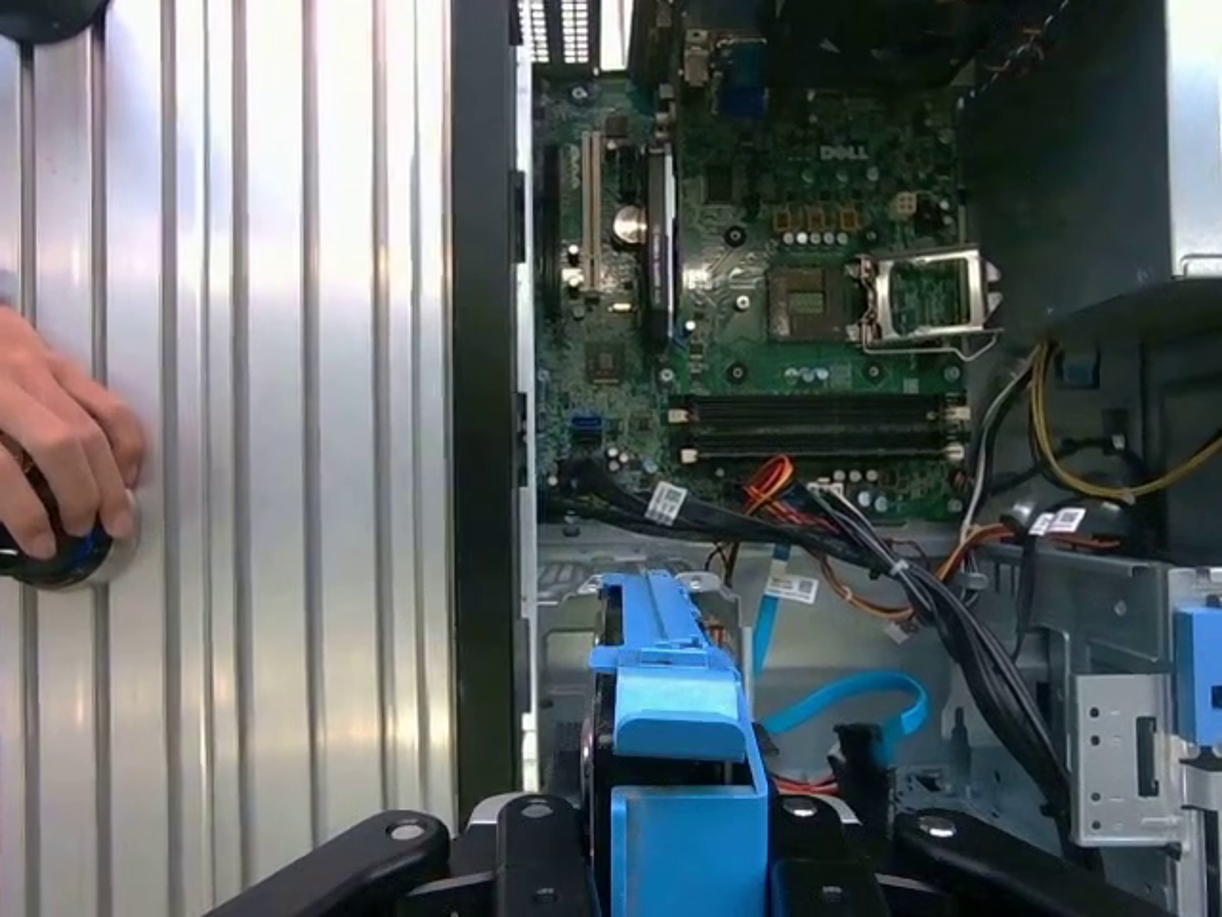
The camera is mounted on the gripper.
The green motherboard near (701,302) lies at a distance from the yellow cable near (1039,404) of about 7.2in.
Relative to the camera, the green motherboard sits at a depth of 16.2in.
